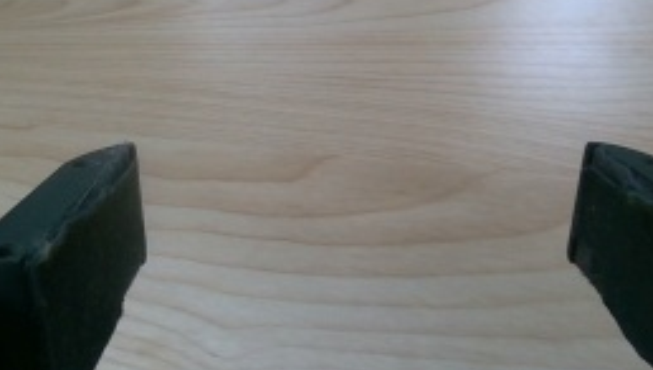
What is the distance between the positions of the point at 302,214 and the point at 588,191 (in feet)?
0.336

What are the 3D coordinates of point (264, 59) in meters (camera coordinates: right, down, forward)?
(-0.027, -0.054, 0.234)

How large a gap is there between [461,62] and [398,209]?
0.073 m

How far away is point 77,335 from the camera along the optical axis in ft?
0.244

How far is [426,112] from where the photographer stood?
198 millimetres

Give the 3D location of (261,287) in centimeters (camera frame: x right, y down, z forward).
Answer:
(-1.9, 3.0, 16.5)

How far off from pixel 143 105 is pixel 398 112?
10.8cm

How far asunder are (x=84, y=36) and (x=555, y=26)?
0.223 m

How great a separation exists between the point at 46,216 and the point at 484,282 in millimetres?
117

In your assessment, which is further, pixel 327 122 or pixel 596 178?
pixel 327 122

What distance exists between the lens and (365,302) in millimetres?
156

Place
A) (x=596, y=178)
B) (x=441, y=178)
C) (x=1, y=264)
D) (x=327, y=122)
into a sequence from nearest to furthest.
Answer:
(x=1, y=264) → (x=596, y=178) → (x=441, y=178) → (x=327, y=122)

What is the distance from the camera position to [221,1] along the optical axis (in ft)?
0.890

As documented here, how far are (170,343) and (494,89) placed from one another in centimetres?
13.8

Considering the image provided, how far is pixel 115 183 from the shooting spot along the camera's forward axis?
0.280 feet

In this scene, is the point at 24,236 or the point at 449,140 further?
the point at 449,140

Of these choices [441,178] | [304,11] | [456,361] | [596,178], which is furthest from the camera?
[304,11]

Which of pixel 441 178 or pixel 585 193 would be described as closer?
pixel 585 193

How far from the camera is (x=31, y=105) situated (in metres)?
0.244

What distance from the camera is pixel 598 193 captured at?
8.7 centimetres

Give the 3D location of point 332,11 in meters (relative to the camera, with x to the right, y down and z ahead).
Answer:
(0.003, -0.080, 0.249)

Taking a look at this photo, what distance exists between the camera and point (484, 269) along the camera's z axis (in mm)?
156

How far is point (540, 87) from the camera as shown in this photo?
7.72 inches
